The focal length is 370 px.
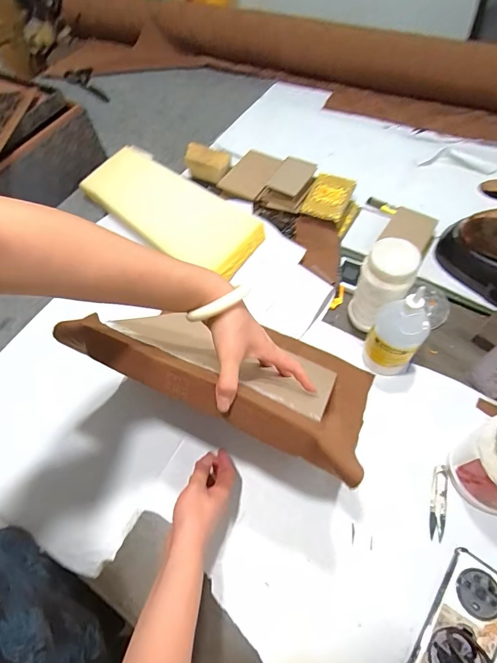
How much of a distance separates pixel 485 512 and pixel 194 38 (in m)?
1.406

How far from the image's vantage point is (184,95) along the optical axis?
109.8cm

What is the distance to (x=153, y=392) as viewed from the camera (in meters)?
0.665

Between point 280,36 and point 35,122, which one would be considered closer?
point 35,122

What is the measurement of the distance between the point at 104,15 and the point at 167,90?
16.97 inches

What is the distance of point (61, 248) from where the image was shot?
318mm

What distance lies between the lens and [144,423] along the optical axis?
0.646m

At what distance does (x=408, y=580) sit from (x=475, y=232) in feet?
2.007

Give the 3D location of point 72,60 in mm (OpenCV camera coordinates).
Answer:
(-615, -949, 1296)

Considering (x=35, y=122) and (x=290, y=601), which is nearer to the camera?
(x=290, y=601)

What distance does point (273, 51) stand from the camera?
3.657 feet

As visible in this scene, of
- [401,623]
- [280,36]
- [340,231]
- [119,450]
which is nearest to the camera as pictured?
[401,623]

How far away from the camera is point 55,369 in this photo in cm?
71.4

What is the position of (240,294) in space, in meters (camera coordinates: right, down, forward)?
(-0.009, -0.039, 0.398)

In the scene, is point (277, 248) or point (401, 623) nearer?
point (401, 623)

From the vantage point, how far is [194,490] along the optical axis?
470mm

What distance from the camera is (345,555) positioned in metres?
0.528

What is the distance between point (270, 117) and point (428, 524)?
3.444 ft

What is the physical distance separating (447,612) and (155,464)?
18.01 inches

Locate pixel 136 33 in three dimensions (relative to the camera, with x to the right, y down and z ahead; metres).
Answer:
(-0.357, -0.950, 1.179)

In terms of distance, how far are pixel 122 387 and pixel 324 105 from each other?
0.974 m

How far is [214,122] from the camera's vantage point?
3.432 ft

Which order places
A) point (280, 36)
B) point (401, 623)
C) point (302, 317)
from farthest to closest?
point (280, 36) → point (302, 317) → point (401, 623)
